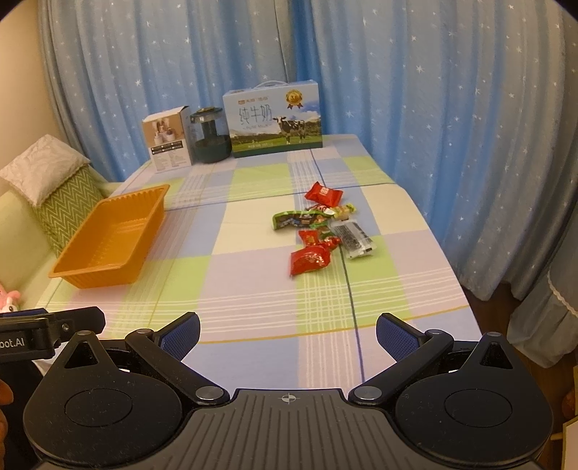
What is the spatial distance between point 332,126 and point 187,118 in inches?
19.88

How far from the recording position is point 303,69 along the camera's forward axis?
820mm

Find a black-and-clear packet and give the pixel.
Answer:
(352, 239)

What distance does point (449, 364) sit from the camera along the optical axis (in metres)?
0.075

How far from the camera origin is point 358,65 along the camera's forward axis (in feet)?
2.451

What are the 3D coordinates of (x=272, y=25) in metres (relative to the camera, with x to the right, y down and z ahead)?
(-0.050, -0.734, 0.657)

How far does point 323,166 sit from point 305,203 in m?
0.182

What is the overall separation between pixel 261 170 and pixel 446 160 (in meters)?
0.734

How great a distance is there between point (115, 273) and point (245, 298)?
0.759ft

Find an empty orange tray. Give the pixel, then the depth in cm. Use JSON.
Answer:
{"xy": [108, 268], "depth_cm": 36.2}

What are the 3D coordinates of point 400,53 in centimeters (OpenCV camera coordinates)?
(37.4, -65.6, 67.0)

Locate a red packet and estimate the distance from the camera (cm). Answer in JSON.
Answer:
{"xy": [310, 261], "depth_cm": 38.9}

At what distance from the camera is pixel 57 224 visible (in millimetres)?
995

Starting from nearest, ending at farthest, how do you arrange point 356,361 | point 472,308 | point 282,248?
point 356,361 < point 282,248 < point 472,308

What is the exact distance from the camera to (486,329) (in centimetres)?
103.2

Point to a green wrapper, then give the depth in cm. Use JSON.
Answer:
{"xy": [293, 219], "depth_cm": 47.5}

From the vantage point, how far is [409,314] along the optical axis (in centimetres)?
32.5

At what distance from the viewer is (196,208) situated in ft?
1.930

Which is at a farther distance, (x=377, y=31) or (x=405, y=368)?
(x=377, y=31)

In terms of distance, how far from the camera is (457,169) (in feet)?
3.011

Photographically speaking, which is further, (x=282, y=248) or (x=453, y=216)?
(x=453, y=216)
